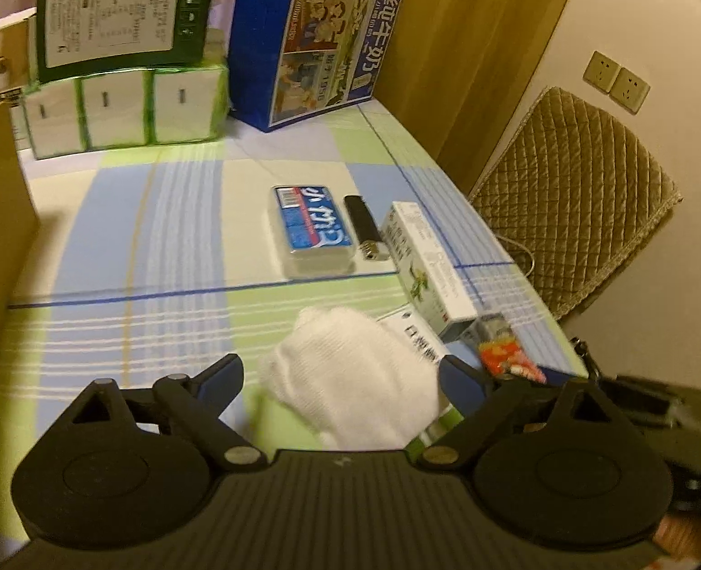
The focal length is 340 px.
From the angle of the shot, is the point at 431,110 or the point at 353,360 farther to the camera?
the point at 431,110

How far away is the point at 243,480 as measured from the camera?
0.05 meters

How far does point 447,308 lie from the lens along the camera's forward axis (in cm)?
23.6

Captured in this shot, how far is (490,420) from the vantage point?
7.2cm

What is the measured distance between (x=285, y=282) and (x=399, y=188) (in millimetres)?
203

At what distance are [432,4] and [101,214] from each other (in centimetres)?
66.3

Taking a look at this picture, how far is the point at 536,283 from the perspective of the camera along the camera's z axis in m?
0.73

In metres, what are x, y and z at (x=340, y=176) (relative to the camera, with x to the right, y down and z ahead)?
(-0.011, -0.123, 0.371)

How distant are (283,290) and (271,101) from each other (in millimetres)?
257

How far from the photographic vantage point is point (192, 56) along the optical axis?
0.879 feet

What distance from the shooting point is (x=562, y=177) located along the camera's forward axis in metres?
0.64

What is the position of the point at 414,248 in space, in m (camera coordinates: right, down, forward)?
(0.052, -0.030, 0.270)

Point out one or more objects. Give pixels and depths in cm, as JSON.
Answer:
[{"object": "crumpled white cloth", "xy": [351, 388], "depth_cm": 15.8}, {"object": "checked tabletop", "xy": [170, 243], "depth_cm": 25.0}]

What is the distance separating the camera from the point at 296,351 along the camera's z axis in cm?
16.2

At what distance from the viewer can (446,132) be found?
2.521 ft

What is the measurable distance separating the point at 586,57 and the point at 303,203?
828mm

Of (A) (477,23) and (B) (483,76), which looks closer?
(A) (477,23)

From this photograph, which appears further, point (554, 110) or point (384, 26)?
point (554, 110)
